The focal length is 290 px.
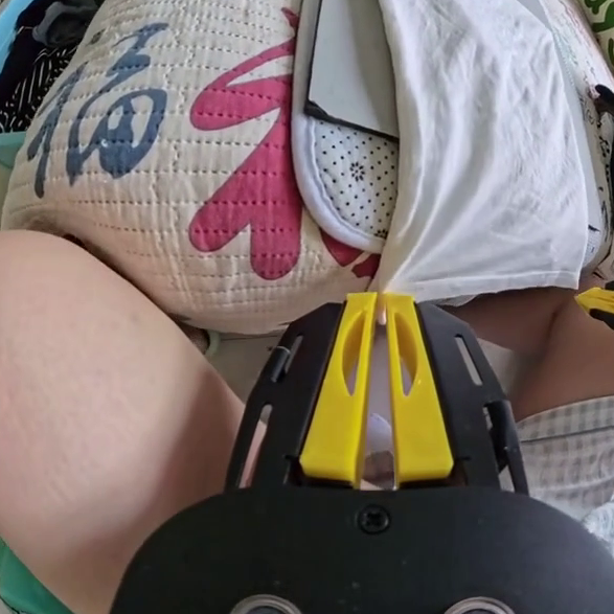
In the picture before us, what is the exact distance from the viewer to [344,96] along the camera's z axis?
13.5cm

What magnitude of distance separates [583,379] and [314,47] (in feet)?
1.500

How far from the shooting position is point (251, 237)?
0.485 feet

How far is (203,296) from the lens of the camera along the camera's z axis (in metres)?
0.172

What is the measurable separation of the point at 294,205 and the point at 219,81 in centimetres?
7.6

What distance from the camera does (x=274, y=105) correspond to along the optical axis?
0.429ft

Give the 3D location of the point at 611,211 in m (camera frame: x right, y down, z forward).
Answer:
(0.535, -0.170, 0.313)

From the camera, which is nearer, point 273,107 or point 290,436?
point 290,436

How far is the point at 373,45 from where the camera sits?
13.7 cm

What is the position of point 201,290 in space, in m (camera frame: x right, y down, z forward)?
(-0.061, -0.009, 0.167)

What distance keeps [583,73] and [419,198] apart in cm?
70.0

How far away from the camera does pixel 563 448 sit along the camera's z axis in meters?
0.237

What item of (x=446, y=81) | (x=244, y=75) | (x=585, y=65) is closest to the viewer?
(x=244, y=75)

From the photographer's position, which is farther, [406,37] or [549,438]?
[549,438]

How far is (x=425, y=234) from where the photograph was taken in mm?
162

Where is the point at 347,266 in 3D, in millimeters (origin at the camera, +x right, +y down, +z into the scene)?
(25, -25, 180)

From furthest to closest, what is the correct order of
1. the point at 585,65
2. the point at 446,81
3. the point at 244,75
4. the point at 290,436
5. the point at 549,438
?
the point at 585,65 → the point at 549,438 → the point at 446,81 → the point at 244,75 → the point at 290,436

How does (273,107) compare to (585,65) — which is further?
(585,65)

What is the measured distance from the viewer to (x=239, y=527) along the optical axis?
5.0 cm

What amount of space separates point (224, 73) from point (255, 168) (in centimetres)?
5.5

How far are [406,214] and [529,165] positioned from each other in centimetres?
13.9

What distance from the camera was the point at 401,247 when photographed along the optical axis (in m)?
0.163

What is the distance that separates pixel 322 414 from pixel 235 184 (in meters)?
0.111
